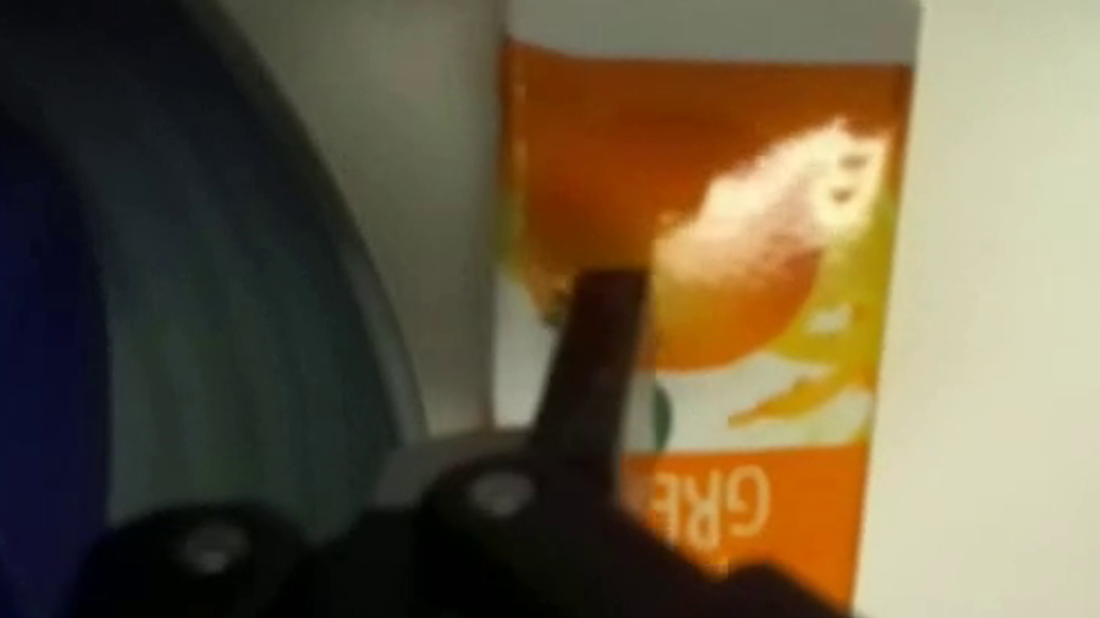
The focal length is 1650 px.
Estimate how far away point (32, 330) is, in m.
0.154
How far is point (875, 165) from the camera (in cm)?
16.2
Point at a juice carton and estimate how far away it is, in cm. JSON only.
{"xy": [708, 7], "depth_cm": 15.5}
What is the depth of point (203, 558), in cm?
10.6
